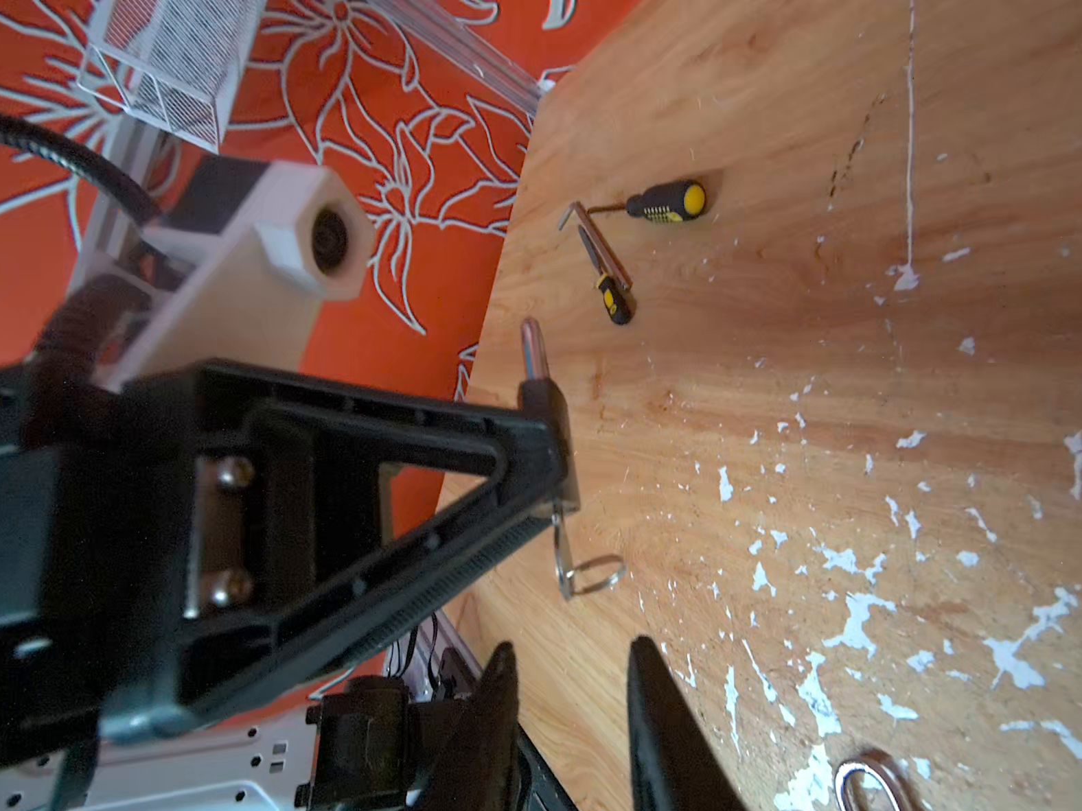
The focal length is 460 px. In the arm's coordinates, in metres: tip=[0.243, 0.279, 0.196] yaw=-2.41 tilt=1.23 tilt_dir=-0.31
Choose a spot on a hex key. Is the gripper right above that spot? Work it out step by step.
Hex key: at (599, 242)
Spot straight below the gripper: (935, 655)
Offset right in the image ≈ -0.185 m
Offset up in the image ≈ 0.355 m
Image right, in the arm's axes = (cos(yaw), sin(yaw)) = (cos(-2.41), sin(-2.41)) = (-0.744, -0.668)
Image up, in the arm's axes = (-sin(yaw), cos(yaw)) = (0.668, -0.744)
Move = offset right × image right + offset up × image up = -0.185 × (-0.744, -0.668) + 0.355 × (0.668, -0.744) = (0.375, -0.141) m
Target = tip + move = (0.243, 0.279) + (0.375, -0.141) = (0.618, 0.138) m
Distance to move = √(0.375² + (-0.141)²) = 0.401 m
Lined up (within 0.02 m)? 0.401 ≥ 0.02, so no
